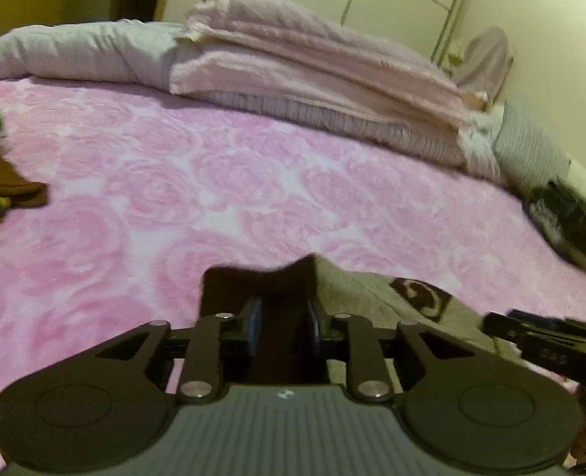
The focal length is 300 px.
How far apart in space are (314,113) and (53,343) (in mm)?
611

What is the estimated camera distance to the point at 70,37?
1.341 ft

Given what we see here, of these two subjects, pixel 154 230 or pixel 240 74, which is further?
pixel 240 74

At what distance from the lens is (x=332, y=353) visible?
0.097 meters

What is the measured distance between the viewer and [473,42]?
1.535 m

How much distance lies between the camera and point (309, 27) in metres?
0.513

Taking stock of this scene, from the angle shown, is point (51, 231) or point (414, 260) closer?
point (51, 231)

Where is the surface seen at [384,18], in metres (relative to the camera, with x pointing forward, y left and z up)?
(1.726, -0.696, 1.618)

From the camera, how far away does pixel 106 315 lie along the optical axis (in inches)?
6.98

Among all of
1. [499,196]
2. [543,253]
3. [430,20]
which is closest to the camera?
[543,253]

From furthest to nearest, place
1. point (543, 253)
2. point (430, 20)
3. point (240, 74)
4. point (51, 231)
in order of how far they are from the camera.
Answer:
1. point (430, 20)
2. point (543, 253)
3. point (240, 74)
4. point (51, 231)

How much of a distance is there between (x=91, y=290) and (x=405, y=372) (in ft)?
0.702

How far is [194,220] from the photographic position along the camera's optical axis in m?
0.294

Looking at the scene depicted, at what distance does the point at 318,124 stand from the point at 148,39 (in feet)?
1.394

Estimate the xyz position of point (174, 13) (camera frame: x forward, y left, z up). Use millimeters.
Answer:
(1480, 787, 1496)

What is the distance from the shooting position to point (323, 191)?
0.430 metres

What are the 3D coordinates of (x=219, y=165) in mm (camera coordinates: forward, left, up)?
(395, 101, 98)

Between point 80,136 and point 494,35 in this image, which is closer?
point 80,136

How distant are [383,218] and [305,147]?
0.207 meters

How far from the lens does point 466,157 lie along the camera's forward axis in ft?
2.483

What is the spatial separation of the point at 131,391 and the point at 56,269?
20.2cm

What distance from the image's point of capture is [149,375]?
65mm

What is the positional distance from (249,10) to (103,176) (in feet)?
1.455
